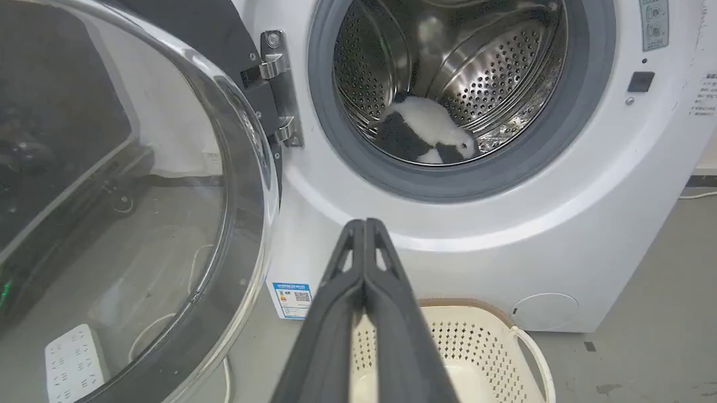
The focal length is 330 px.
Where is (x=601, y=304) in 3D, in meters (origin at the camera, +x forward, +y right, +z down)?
(0.528, 0.415, 0.176)

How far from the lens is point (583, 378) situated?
543 millimetres

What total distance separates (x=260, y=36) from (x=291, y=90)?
67mm

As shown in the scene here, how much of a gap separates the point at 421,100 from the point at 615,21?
35.6cm

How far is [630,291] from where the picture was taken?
0.674m

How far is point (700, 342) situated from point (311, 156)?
0.802 metres

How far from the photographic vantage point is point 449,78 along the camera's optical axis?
72.2cm

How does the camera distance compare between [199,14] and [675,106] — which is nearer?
[199,14]

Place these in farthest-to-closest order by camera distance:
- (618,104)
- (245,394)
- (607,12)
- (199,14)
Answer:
(245,394)
(618,104)
(607,12)
(199,14)

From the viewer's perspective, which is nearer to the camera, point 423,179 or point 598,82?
point 598,82

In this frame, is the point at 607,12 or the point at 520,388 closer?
the point at 607,12

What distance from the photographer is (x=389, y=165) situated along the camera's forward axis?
47.8 centimetres

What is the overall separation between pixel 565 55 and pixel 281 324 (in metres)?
0.676

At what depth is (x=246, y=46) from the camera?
32.6 cm

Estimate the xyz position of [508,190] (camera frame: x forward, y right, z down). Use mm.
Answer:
(448, 210, -15)

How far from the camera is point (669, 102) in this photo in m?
0.340

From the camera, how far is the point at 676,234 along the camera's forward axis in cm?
79.6

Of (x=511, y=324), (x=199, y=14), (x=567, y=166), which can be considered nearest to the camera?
(x=199, y=14)

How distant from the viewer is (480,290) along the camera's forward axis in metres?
0.542

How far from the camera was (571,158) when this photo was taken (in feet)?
1.337

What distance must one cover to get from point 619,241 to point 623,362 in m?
0.285

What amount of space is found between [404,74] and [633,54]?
46.7 cm

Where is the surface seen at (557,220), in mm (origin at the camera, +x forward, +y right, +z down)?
(445, 280, 27)
